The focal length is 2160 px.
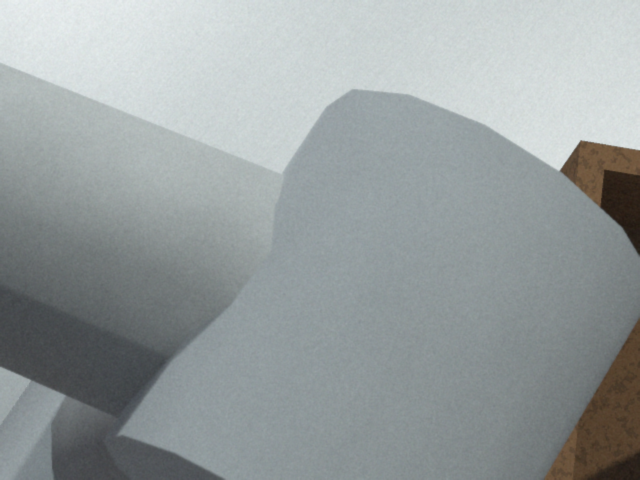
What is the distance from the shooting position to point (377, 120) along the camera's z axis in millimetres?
467

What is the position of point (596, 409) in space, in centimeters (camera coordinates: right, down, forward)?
(12.4, 7.6, 96.5)

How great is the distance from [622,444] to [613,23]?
7.99 inches

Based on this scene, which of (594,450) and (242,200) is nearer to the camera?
(242,200)

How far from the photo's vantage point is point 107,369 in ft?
1.547

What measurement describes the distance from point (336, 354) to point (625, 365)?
551 mm

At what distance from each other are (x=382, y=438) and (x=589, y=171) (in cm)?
49.9

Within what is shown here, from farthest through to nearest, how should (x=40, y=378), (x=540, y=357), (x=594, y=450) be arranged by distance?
1. (x=594, y=450)
2. (x=40, y=378)
3. (x=540, y=357)

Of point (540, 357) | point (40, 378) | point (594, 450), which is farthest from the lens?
point (594, 450)

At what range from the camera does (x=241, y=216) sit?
467mm

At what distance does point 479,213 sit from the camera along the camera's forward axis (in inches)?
17.75

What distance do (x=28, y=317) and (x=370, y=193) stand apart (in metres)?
0.082

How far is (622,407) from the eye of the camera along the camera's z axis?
96.6 centimetres

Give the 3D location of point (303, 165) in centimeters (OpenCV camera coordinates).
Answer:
(-0.4, -1.6, 47.3)

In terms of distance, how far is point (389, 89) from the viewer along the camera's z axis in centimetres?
100.0

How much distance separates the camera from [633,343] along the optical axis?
3.200 ft

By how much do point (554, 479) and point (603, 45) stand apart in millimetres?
238

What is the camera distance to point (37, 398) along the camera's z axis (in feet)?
2.375

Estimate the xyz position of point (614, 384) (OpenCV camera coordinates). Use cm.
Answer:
(13.2, 6.5, 96.9)

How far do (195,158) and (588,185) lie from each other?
1.504 feet

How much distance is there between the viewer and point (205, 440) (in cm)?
43.7

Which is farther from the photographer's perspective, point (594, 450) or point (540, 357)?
point (594, 450)

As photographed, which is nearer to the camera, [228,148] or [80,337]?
[80,337]
